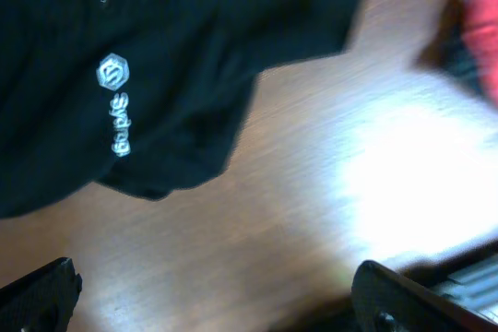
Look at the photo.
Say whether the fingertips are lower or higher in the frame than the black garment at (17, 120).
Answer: lower
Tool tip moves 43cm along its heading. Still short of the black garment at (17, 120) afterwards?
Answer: no
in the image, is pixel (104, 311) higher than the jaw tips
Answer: no
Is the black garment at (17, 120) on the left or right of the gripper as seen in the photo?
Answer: left
